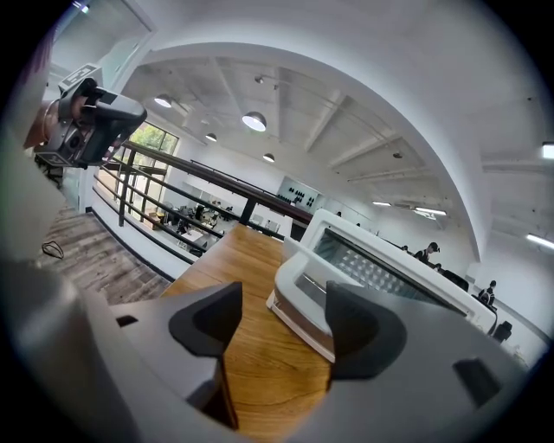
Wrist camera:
What's the 3D distance the point at (x=363, y=122) to the point at (x=334, y=210) in feet?

13.3 ft

Work out how far the point at (x=215, y=272) is from the camera's viewpoint. Measure in feet.

1.1 ft

From this vantage point, how far off is the point at (x=363, y=122) in feet?

8.2 ft

